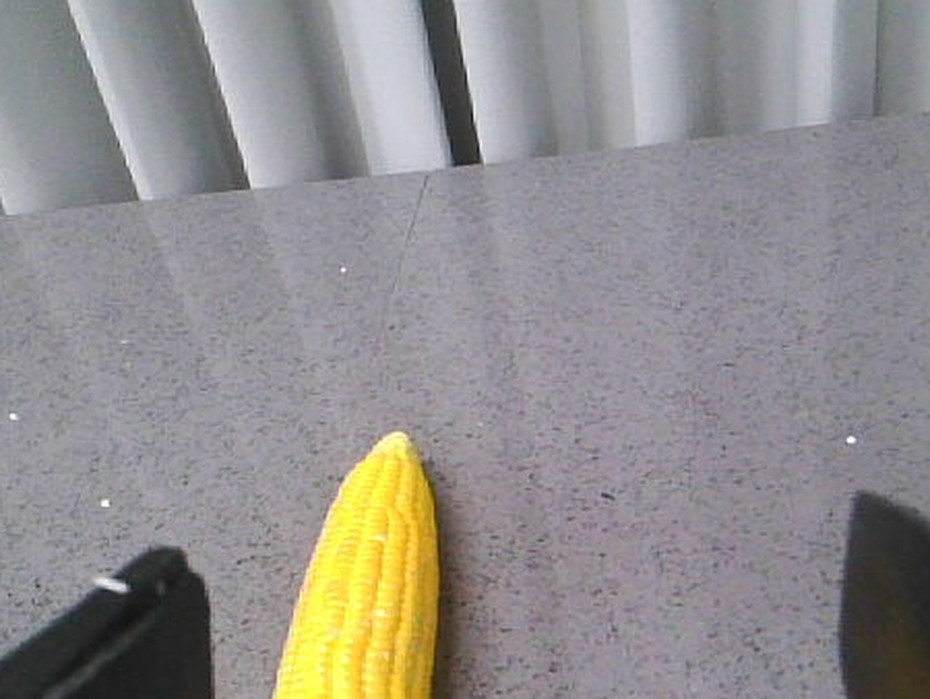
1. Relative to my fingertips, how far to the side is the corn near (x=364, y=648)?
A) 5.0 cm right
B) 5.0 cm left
B) 5.0 cm left
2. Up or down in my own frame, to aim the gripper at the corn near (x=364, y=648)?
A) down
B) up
A) down
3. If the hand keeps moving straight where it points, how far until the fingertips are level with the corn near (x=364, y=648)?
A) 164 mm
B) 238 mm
A) 164 mm
